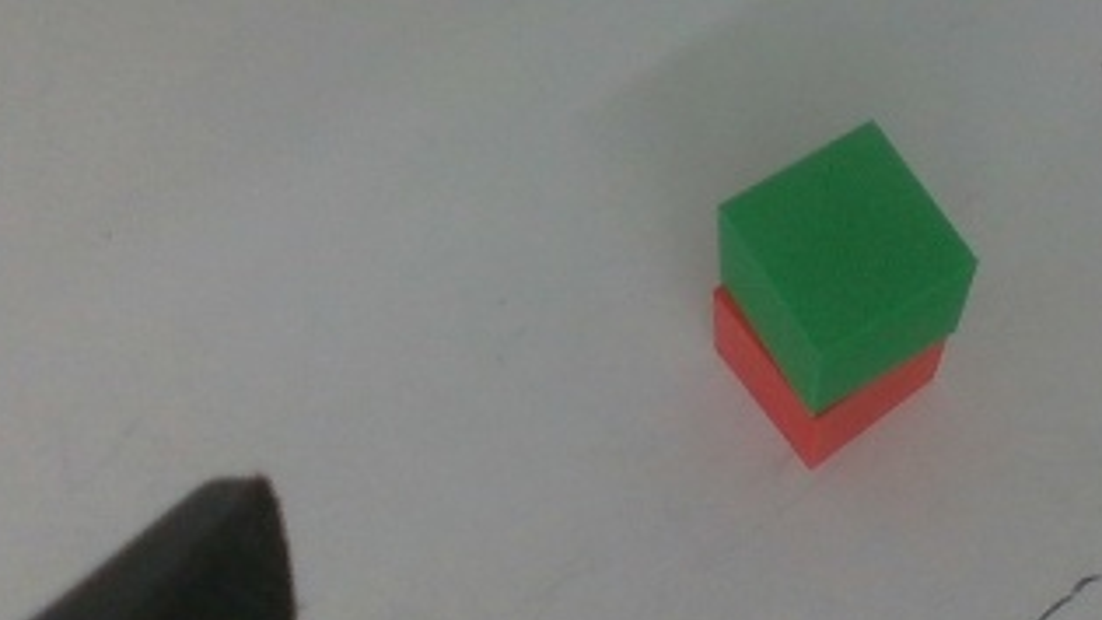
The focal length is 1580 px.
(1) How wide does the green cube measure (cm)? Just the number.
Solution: 5.7
